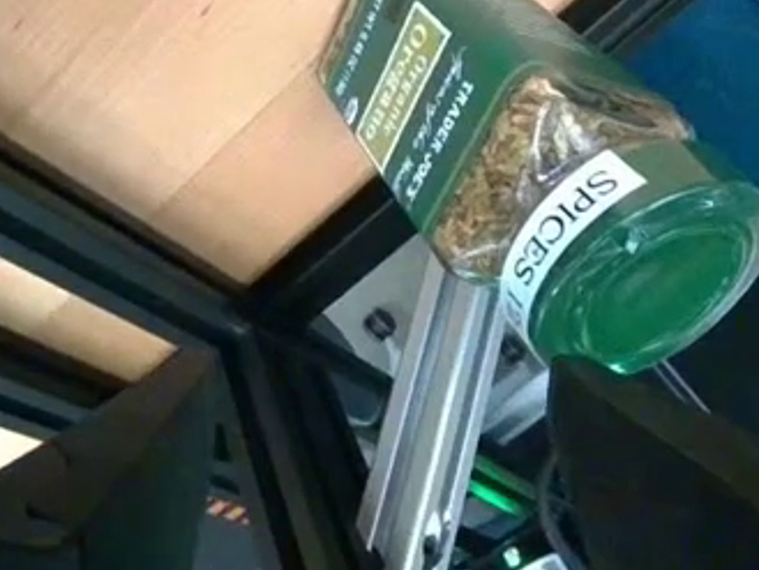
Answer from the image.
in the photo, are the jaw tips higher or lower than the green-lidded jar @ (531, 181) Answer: lower
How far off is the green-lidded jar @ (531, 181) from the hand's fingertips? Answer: 4.7 cm
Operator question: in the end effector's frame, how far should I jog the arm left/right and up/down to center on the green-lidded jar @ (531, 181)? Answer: 3.0 cm right and 2.4 cm up
